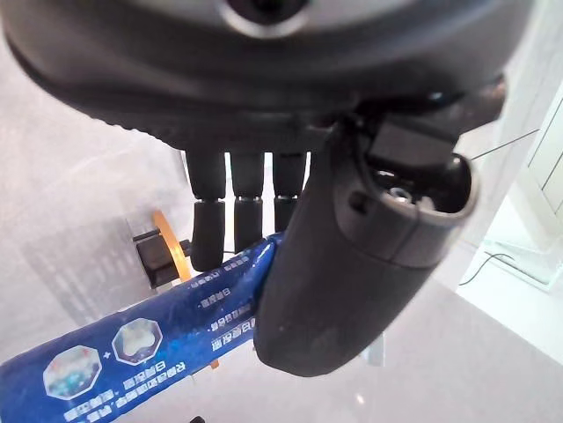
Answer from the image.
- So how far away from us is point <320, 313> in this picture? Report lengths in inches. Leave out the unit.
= 2.7
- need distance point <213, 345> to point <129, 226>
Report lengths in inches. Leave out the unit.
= 13.9
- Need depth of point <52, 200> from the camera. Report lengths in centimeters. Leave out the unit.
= 31.3
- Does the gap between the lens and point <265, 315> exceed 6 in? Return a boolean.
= false
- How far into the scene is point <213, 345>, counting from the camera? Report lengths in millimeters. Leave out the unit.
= 90
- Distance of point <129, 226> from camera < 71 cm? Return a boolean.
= true
